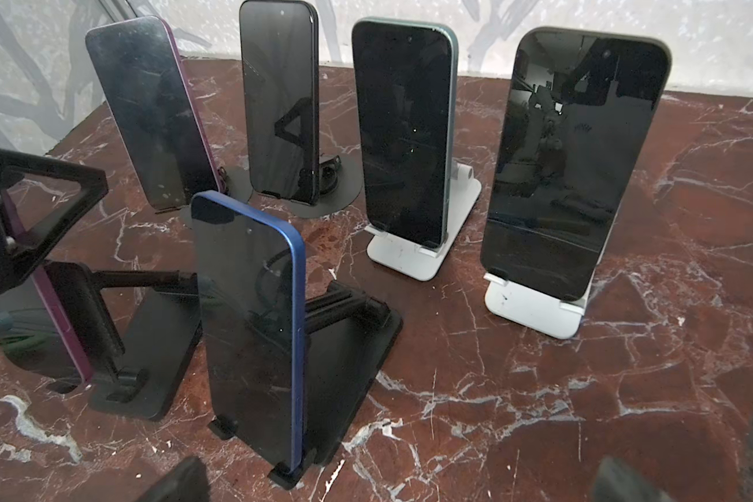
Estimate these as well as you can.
If the items were numbered upward starting from the bottom of the picture, which of the purple phone at 37,335 or the back-row phones at 407,131 gets the smaller number?
=> The purple phone.
If the arm must grab whichever item is horizontally nearer the left edge of the image, which does it take, the blue phone at 251,324 or the back-row phones at 407,131?
=> The blue phone.
If this photo were turned upside down, would the purple phone at 37,335 show up to the right or left of the back-row phones at 407,131?
=> Right.
To get farther from the purple phone at 37,335, which way should the gripper slide sideways in the camera's view, left or right?
=> Right.
Going to the blue phone at 251,324 and then back again, does the gripper move rightward first, in the camera's view?
=> No.
Reading the photo row by row from the bottom, which of the purple phone at 37,335 or the back-row phones at 407,131 would you reach first?
=> The purple phone.
